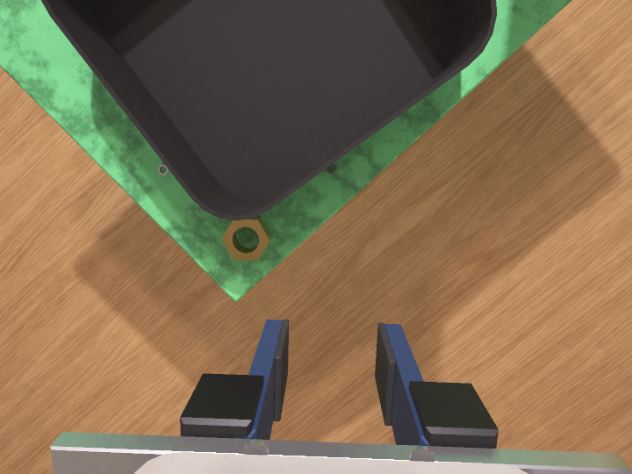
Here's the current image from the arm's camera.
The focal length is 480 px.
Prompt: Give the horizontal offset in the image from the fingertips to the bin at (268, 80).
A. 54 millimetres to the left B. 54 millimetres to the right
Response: A

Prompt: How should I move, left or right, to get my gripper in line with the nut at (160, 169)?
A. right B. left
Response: B

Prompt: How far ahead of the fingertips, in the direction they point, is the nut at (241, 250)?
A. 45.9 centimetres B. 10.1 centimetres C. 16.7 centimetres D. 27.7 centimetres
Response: D

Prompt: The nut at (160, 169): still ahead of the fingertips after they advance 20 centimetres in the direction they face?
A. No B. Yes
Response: B

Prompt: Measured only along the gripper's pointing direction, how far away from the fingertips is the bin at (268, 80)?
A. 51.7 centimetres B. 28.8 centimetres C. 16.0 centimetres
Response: B

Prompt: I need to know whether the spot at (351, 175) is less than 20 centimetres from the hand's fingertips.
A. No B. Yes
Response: A

